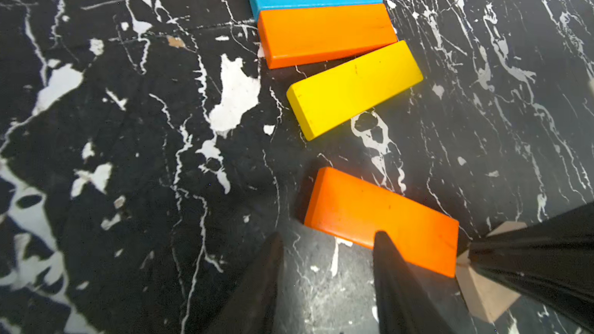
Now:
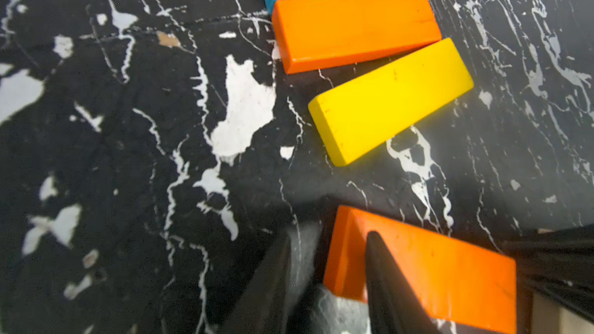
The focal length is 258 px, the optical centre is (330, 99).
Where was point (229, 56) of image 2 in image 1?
[223, 54]
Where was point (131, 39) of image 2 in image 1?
[147, 41]
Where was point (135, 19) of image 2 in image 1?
[150, 26]
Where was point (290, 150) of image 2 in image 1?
[271, 127]
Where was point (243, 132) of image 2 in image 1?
[234, 113]
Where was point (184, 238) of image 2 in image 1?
[189, 190]
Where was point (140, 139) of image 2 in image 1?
[155, 116]
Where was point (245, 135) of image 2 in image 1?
[235, 115]
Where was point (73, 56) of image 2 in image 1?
[104, 54]
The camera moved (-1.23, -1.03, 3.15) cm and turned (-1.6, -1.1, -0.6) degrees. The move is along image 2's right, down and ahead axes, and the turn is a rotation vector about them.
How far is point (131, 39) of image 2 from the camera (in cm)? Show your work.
Same point in image 1: (147, 41)
Lens distortion: small
With the camera's turn undone = (147, 41) rotated by (1.6, 1.1, 0.6) degrees = (154, 32)
Parallax in x = 154 - 131 = 23 px
Pixels from centre = 154 - 330 = -176 px
Depth = (focal length * move right - pixels from centre * move ahead) / parallax = (258 * (-1.23) - (-176) * 3.15) / 23 = (-317.34 - (-554.4)) / 23 = 237.06 / 23 = 10.3 cm
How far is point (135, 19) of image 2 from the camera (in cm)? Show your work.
Same point in image 1: (150, 26)
Lens distortion: small
With the camera's turn undone = (150, 26) rotated by (1.6, 1.1, 0.6) degrees = (157, 17)
Parallax in x = 157 - 135 = 22 px
Pixels from centre = 157 - 330 = -173 px
Depth = (focal length * move right - pixels from centre * move ahead) / parallax = (258 * (-1.23) - (-173) * 3.15) / 22 = (-317.34 - (-544.95)) / 22 = 227.61 / 22 = 10.3 cm
